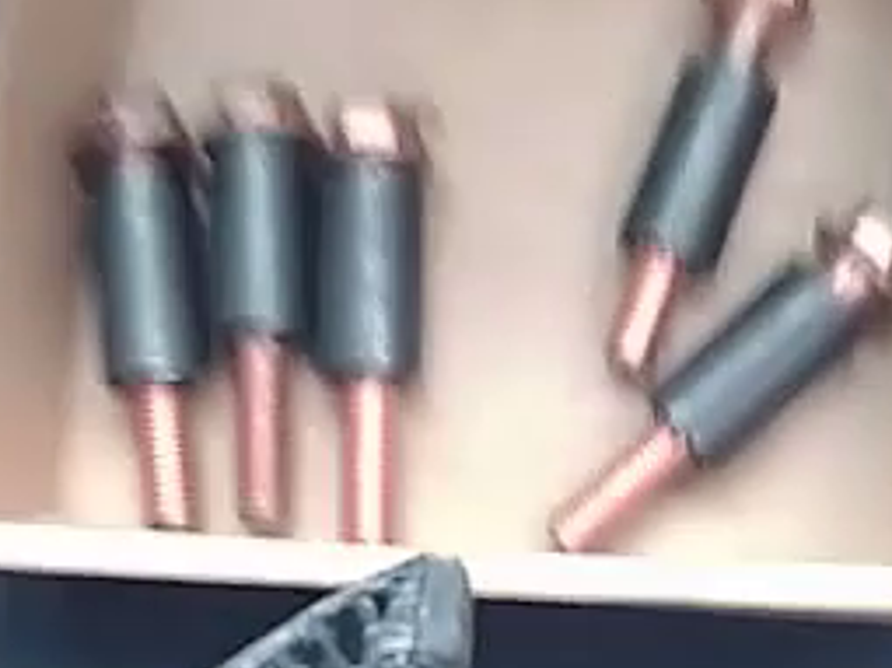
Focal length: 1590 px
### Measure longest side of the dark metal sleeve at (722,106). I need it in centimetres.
3.3 cm.

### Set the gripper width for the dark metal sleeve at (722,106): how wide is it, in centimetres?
1.7 cm.

